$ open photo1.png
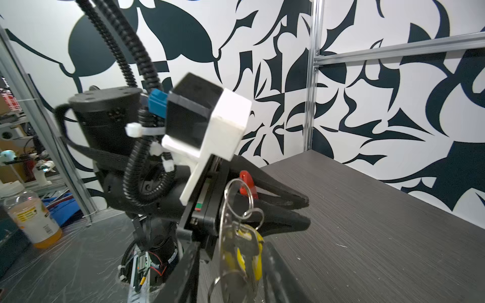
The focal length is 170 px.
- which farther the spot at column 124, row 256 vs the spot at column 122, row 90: the spot at column 124, row 256
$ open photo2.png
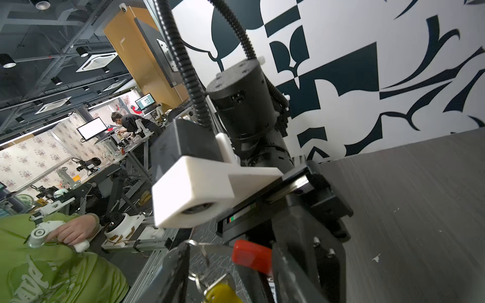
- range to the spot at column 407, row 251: 0.325 metres
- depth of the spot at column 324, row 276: 0.116 metres
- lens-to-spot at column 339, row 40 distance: 0.482 metres
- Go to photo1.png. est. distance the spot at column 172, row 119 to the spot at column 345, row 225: 0.560 metres
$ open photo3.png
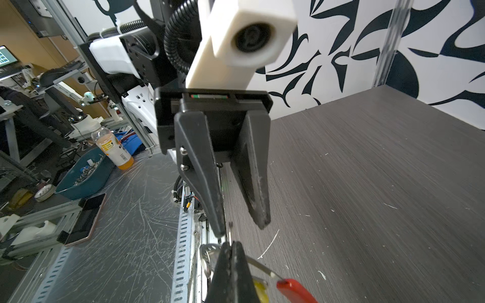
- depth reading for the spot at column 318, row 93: 0.739 metres
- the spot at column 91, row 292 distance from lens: 0.399 metres
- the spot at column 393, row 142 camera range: 0.486 metres
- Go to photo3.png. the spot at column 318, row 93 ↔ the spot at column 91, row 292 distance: 0.961 metres
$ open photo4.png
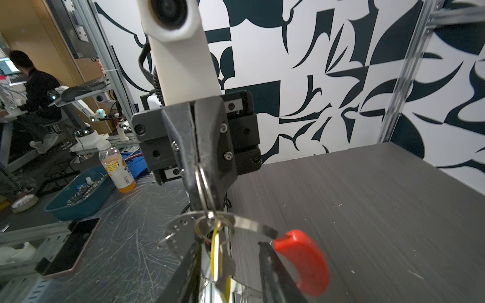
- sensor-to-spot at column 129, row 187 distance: 0.666 metres
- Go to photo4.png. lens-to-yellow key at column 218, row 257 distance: 0.072 metres
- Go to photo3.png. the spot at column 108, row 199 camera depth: 0.606 metres
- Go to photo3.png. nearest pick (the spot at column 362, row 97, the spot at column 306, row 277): the spot at column 306, row 277
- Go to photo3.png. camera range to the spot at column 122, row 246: 0.463 metres
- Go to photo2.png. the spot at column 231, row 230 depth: 0.134 metres
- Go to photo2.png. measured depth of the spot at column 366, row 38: 0.466 metres
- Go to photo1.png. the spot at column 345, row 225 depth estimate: 0.476 metres
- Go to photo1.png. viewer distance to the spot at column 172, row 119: 0.097 metres
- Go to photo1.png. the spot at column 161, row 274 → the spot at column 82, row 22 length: 0.668 metres
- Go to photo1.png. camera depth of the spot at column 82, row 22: 0.476 metres
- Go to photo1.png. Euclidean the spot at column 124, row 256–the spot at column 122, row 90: 0.471 metres
